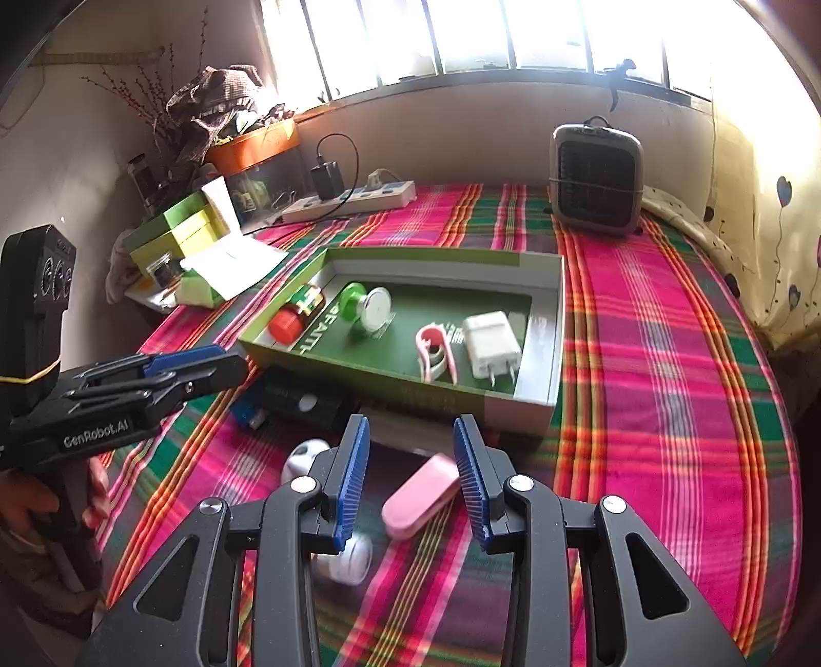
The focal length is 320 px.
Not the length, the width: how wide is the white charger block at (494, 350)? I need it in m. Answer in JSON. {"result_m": 0.034}
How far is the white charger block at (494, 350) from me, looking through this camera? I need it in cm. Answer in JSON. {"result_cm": 19.6}
